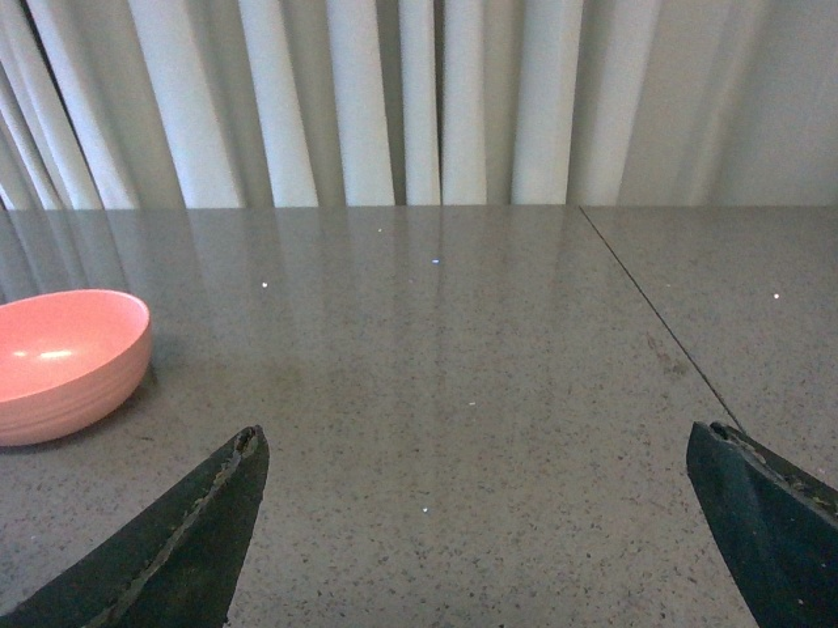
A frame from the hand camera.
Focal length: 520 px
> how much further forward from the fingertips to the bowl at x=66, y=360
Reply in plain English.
Along the gripper's pointing direction, the bowl lies ahead of the fingertips by 23.2 cm.
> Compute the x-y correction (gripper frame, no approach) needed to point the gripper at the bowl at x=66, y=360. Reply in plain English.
In the gripper's frame, pointing the fingers straight at the bowl at x=66, y=360 calls for a shift of 26.4 cm to the left and 14.2 cm down.
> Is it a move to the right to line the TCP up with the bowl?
No.
